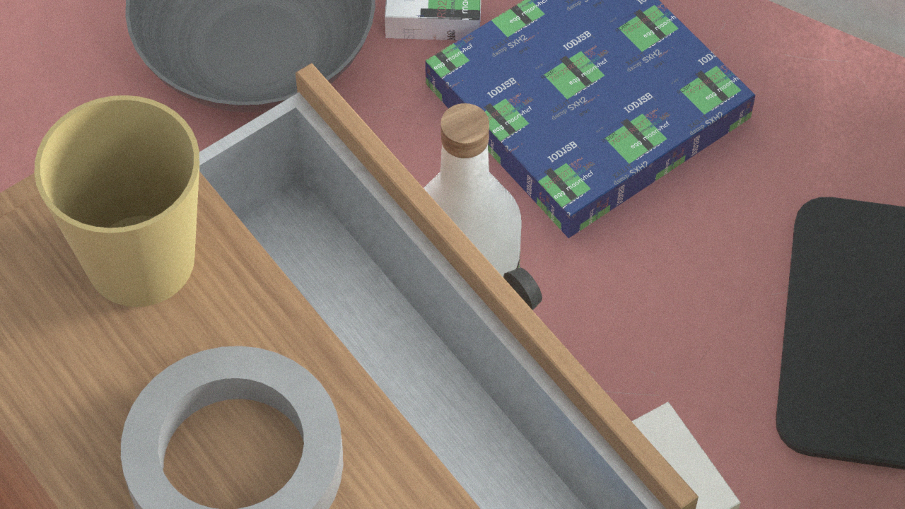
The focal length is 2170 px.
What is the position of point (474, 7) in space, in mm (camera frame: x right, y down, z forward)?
(17, -197, 1735)

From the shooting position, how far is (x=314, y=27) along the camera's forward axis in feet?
5.755

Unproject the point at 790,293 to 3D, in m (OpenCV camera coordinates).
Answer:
(0.252, 0.029, 1.620)

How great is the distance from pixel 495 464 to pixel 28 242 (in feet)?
0.983

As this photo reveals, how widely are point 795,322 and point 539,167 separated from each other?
225 millimetres

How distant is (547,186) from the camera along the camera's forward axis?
164.2 cm

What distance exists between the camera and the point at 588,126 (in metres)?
1.670

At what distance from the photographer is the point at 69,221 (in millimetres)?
1113

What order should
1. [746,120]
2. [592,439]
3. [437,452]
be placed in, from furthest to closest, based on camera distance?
[746,120] > [437,452] > [592,439]

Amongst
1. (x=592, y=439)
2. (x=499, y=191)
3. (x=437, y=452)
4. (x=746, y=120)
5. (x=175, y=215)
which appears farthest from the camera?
(x=746, y=120)

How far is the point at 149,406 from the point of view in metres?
1.141

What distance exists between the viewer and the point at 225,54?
1.742 meters

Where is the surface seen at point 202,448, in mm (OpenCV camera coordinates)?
(-133, 103, 1155)

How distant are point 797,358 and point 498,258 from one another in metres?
0.286

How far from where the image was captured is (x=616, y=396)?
5.205 feet

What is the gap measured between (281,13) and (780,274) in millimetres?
458

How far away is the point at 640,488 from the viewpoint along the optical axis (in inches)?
46.50

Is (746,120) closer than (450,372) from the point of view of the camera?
No

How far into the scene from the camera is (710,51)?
5.599 ft

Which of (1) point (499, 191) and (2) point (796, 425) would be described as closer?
(1) point (499, 191)

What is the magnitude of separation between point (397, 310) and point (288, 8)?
50.3cm

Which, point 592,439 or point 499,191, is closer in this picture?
point 592,439

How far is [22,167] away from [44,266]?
495 mm
